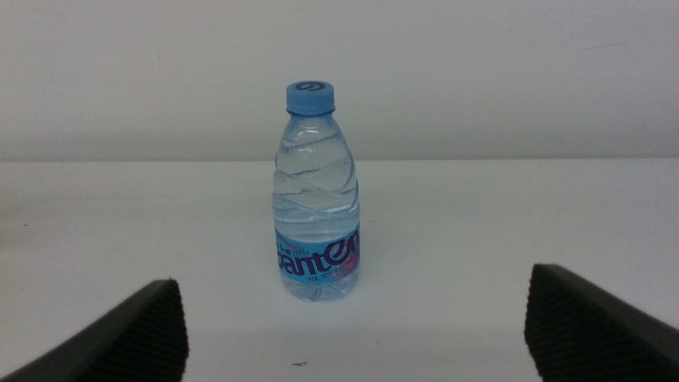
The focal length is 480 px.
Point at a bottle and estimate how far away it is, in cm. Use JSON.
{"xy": [314, 200], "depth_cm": 31.5}
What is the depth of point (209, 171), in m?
0.569
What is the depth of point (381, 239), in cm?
44.1
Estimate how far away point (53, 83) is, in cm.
58.8
